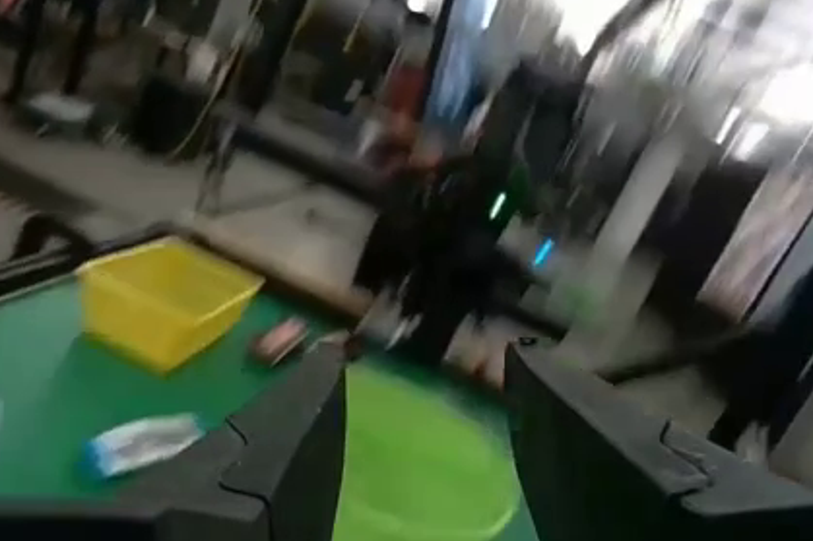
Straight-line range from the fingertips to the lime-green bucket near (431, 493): thirty-two centimetres.
